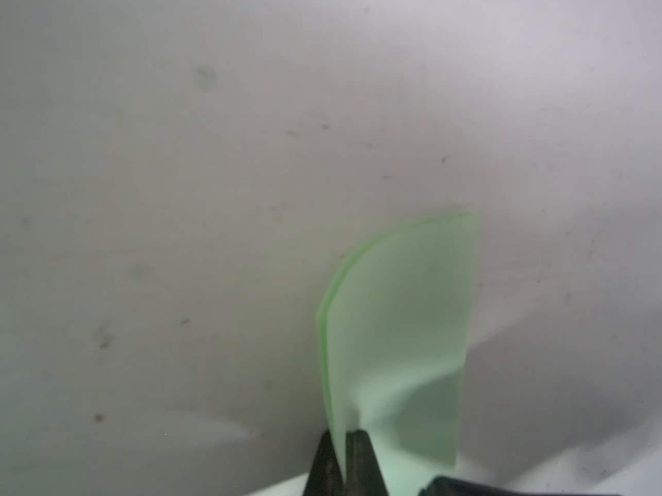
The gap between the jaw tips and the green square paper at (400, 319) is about 1.4 inches.
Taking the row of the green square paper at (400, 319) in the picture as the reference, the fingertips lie below it.
